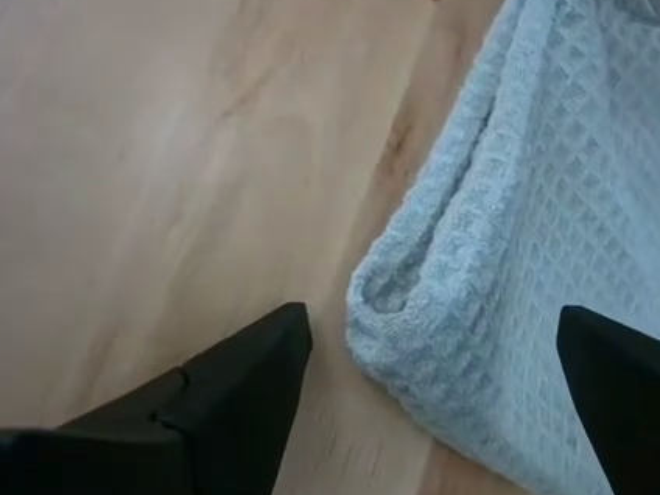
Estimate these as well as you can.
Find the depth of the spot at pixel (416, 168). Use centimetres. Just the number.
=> 14.4
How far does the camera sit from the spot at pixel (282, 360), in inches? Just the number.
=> 3.6
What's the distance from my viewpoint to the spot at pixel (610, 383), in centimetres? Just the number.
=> 8.0
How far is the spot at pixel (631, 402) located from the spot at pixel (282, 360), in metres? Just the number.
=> 0.058
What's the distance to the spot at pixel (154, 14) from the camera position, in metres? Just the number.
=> 0.116
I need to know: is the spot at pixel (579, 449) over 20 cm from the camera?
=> no
